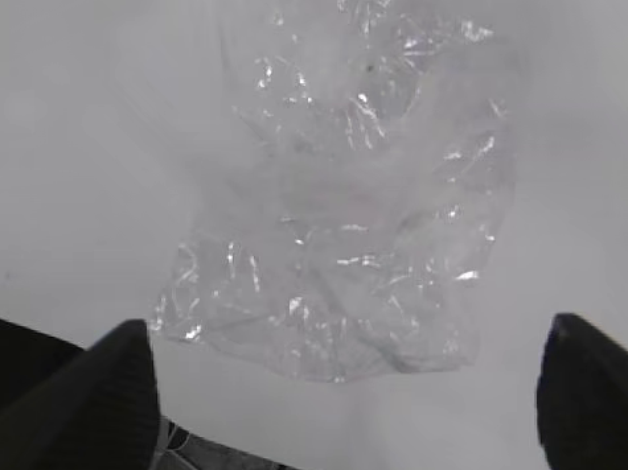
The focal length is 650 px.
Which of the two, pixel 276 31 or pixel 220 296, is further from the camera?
pixel 220 296

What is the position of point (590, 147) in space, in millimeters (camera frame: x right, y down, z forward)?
(87, -28, 200)

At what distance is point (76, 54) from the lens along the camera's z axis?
7.88 inches

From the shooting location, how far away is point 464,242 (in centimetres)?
21.8

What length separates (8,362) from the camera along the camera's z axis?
25.7 cm

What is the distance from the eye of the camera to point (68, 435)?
0.089 m

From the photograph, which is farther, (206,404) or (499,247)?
(206,404)

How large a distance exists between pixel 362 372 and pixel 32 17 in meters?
0.163

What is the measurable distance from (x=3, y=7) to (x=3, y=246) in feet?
0.267

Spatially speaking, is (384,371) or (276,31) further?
(384,371)

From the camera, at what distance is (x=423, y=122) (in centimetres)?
20.0

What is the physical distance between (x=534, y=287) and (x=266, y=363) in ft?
0.334

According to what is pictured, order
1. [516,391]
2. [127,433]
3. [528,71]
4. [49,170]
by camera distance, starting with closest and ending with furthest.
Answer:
1. [127,433]
2. [528,71]
3. [49,170]
4. [516,391]

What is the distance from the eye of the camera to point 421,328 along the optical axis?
235mm

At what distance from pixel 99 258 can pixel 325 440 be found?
11.2cm

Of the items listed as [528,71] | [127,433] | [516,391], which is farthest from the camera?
[516,391]

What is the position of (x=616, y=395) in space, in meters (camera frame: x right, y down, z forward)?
(0.042, 0.022, 0.089)

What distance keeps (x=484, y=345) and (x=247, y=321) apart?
0.086 meters

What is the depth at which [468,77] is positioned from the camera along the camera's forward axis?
0.633 feet

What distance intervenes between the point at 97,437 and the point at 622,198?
17.6 centimetres

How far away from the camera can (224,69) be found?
0.198 m

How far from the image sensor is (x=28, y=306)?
9.57 inches

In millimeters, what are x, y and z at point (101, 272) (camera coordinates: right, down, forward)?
(-74, 13, 234)
